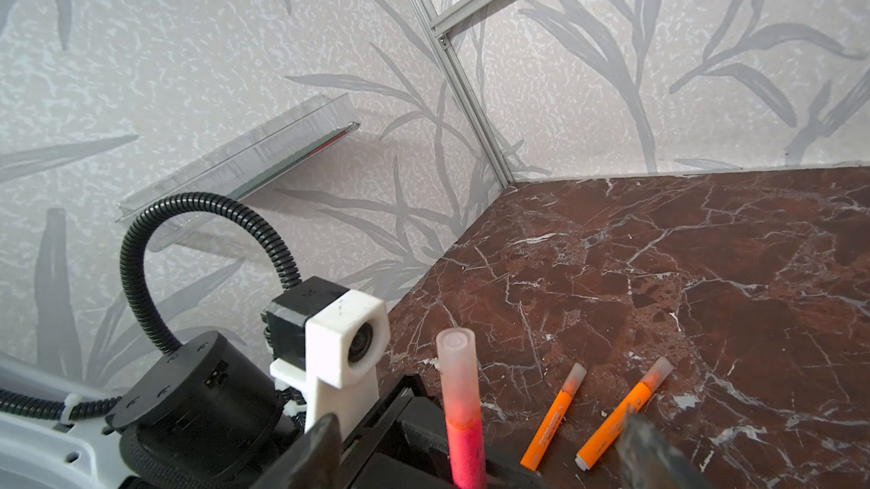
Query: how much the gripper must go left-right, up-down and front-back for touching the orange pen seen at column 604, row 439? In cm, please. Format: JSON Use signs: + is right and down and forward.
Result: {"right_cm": 12.5, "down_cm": 22.7, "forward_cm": 14.9}
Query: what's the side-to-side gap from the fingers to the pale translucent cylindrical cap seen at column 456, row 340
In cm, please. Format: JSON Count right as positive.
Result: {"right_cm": -0.6}
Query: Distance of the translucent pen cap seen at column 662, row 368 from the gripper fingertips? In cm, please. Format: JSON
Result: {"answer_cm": 33.5}
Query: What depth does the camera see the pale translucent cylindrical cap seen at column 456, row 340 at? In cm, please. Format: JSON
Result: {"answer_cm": 13.5}
